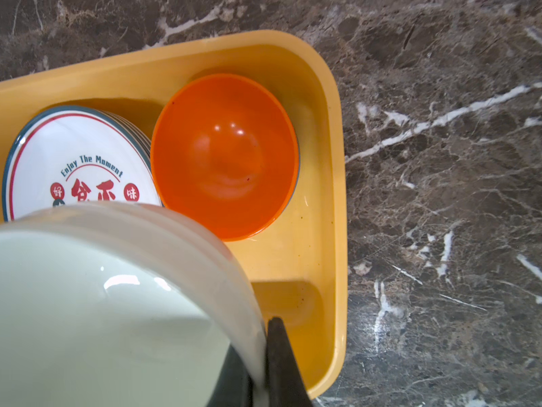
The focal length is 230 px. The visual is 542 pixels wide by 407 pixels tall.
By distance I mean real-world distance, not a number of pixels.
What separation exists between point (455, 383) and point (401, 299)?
93mm

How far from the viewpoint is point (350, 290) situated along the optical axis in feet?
0.75

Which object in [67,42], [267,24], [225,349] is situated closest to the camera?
[225,349]

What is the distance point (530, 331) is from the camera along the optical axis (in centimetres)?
21.1

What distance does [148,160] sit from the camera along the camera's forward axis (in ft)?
0.62

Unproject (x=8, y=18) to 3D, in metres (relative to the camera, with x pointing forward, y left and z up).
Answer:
(0.243, 0.300, 0.197)

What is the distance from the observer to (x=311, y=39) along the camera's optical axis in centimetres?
20.2

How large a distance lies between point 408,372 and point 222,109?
291 mm

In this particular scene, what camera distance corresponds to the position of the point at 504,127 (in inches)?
7.53

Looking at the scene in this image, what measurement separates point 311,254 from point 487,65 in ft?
0.66

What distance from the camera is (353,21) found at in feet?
0.64

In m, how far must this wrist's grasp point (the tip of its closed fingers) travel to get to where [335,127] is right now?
0.11

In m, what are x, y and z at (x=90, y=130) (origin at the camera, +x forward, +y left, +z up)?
(0.204, 0.169, 0.064)

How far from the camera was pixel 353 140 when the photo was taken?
210 mm

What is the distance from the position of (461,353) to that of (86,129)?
0.40 meters

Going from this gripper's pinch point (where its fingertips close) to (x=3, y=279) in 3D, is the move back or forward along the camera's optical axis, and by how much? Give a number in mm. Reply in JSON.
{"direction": "back", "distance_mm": 23}

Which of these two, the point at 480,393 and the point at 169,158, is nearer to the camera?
the point at 169,158

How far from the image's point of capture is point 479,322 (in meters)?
0.22

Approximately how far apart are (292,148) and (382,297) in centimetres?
16.7

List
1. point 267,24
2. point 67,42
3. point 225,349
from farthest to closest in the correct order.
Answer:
point 67,42
point 267,24
point 225,349

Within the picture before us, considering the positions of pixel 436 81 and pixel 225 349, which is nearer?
pixel 225 349

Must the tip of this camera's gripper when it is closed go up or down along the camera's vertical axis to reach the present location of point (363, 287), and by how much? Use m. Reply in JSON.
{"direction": "down", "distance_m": 0.026}

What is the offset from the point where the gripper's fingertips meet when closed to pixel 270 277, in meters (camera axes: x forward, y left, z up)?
(0.142, -0.005, -0.022)

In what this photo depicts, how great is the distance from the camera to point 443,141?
19.9cm

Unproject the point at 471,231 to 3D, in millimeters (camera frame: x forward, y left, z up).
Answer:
(206, -173, -23)

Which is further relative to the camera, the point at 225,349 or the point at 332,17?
the point at 332,17
